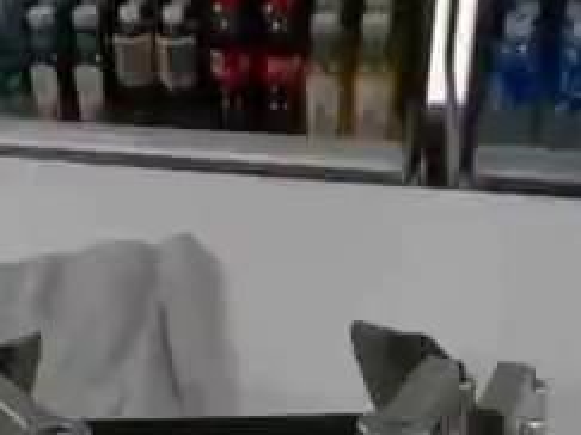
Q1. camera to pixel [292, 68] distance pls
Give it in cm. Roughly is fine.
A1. Roughly 112cm from the viewpoint.

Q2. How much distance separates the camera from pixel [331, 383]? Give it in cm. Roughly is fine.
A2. Depth: 27cm.

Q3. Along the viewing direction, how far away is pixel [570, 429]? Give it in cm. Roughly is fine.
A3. Roughly 26cm.

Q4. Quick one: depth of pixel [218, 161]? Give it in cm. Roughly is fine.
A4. 113cm or so.

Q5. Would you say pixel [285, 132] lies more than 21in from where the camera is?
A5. Yes.

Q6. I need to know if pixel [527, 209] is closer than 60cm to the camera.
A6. Yes.

